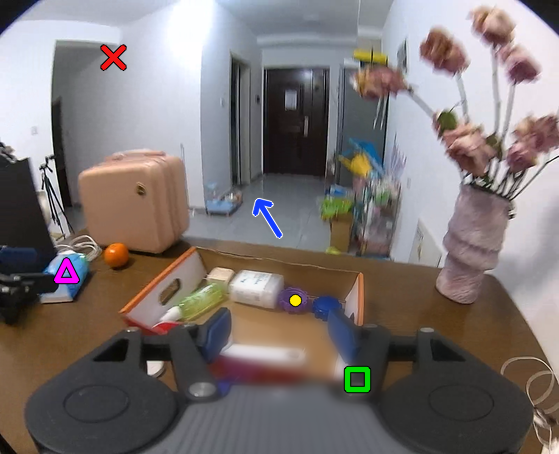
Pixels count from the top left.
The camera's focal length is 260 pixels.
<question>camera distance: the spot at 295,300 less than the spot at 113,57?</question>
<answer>yes</answer>
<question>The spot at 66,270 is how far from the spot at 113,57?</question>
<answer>11.7 ft</answer>
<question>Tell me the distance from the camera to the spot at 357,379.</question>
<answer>0.2 ft</answer>
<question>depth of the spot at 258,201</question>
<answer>11.3 ft</answer>
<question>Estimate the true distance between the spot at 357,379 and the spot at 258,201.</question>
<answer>11.3 ft</answer>
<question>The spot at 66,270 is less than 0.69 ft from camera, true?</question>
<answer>no</answer>
